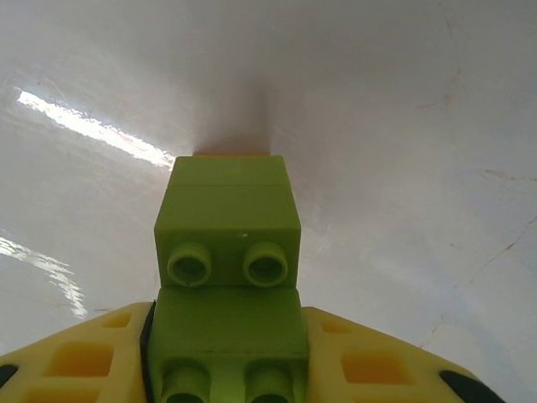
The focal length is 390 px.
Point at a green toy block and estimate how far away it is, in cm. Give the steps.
Location: (211, 373)
Edge pixels: (148, 353), (308, 353)
Span in pixels = 308 - 148 = 160 px
Real span: about 3.1 cm
Distance from the camera = focal length * real span / span in pixels = 390 * 3.1 / 160 = 7.6 cm
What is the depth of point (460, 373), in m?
0.063
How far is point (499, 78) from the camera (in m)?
0.138
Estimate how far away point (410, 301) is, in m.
0.190
